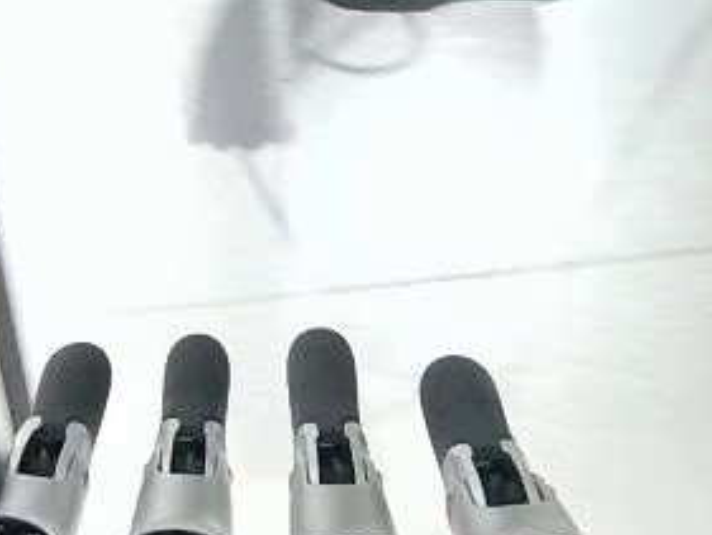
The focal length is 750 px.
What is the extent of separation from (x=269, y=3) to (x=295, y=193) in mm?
122

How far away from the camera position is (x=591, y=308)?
0.55 metres

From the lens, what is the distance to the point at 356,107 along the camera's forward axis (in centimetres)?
52.9

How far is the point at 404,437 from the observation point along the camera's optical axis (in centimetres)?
55.7

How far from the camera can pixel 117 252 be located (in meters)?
0.54

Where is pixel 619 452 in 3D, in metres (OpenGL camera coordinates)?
(0.177, -0.129, -0.562)

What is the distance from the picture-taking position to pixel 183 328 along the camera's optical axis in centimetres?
54.6

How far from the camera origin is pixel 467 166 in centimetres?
53.4

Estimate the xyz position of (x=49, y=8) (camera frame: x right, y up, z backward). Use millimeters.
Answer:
(-209, 179, -514)

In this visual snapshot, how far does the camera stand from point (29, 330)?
20.15 inches

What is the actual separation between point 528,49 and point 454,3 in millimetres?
53

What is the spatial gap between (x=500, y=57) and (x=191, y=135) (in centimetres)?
20.2

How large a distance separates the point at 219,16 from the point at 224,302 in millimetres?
192

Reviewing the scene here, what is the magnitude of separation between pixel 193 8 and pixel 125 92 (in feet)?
0.23

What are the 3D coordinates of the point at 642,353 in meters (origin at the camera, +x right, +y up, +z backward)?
(0.184, -0.060, -0.553)

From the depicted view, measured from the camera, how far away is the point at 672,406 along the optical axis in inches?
21.97

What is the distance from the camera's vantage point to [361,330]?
1.797ft

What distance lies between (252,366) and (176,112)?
187mm
